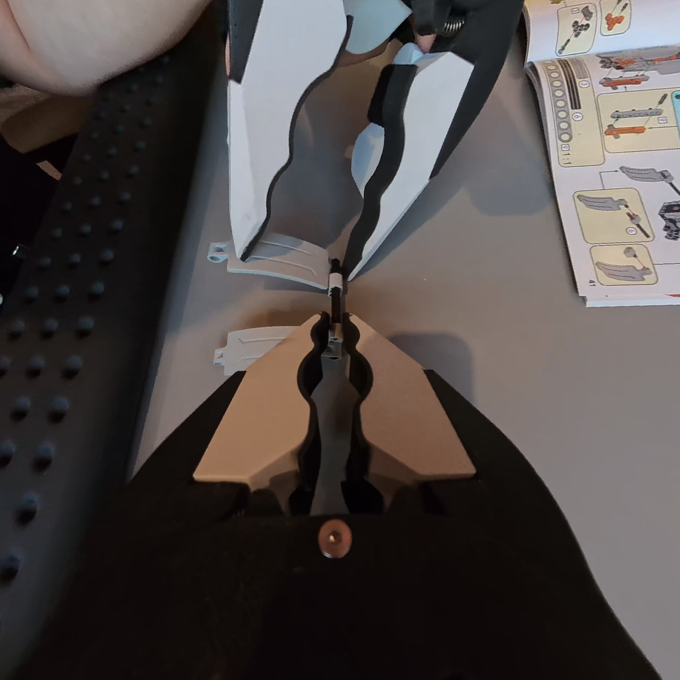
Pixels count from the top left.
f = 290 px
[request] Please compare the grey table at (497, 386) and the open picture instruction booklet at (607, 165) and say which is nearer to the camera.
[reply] The grey table.
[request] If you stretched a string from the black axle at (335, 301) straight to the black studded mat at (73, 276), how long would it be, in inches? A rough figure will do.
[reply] 6 inches.
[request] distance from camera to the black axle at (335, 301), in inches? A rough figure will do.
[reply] 6 inches.
